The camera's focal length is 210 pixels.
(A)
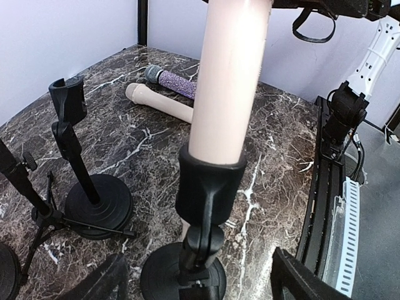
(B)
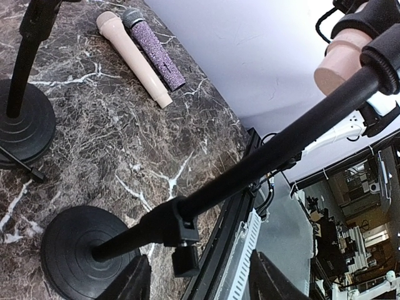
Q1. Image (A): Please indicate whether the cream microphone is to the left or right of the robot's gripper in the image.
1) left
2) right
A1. 1)

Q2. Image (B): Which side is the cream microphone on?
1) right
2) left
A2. 2)

